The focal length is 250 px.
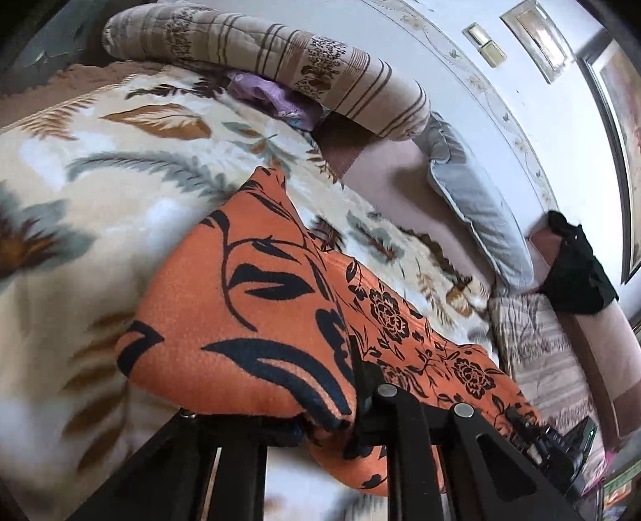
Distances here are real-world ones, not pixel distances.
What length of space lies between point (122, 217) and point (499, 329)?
2.918 ft

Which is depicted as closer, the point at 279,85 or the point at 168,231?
the point at 168,231

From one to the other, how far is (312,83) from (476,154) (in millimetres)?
687

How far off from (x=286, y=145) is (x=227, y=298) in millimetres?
446

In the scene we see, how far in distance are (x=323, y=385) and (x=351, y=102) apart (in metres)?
0.463

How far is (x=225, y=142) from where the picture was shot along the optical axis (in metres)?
0.331

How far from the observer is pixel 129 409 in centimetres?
9.1

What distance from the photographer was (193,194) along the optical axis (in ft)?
0.765

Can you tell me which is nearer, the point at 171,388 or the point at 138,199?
the point at 171,388

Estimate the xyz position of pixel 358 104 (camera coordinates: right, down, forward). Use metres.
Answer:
(0.068, -0.285, 0.392)

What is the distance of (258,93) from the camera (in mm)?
379

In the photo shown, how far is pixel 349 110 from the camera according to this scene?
1.362 feet

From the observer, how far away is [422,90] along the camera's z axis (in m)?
0.361

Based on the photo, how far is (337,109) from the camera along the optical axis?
422 mm

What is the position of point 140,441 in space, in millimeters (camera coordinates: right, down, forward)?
(-100, 96, 83)

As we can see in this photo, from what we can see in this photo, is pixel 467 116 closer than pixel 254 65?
No

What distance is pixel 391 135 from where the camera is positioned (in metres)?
0.439

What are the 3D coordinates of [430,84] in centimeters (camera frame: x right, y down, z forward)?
(35.3, -58.1, 61.7)

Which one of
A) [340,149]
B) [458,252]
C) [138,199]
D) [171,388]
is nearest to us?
[171,388]

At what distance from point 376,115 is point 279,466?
1.680ft

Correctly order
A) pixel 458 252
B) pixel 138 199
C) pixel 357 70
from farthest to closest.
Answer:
pixel 458 252, pixel 357 70, pixel 138 199

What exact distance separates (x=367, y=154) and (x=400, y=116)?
0.490ft

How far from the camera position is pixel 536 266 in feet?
2.492
